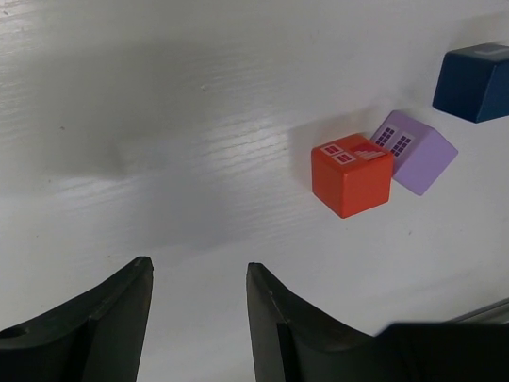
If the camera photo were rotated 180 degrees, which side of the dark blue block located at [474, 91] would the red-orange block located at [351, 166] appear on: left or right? right
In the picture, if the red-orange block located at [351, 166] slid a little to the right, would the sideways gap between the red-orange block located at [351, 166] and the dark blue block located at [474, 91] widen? no
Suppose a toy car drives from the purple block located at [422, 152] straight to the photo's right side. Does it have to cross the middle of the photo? no
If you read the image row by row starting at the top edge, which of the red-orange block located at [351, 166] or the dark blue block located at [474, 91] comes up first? the dark blue block
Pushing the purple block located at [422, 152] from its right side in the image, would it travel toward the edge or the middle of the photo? the middle
